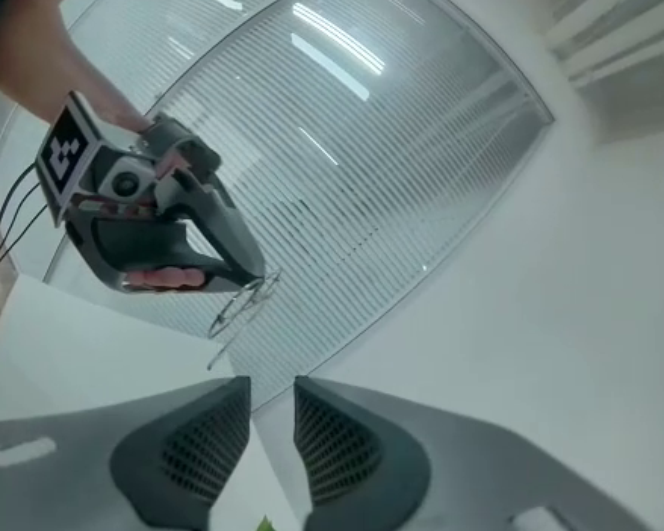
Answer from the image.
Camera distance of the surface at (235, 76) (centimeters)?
That's 56.8 centimeters.
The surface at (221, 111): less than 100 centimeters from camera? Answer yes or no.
yes
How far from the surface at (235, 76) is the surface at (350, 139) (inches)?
Roughly 17.1 inches in a straight line.
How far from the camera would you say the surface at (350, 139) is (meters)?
Roughly 0.669 meters.
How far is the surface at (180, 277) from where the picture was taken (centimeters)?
Around 14.4 centimeters.
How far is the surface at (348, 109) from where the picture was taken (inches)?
About 25.6 inches.
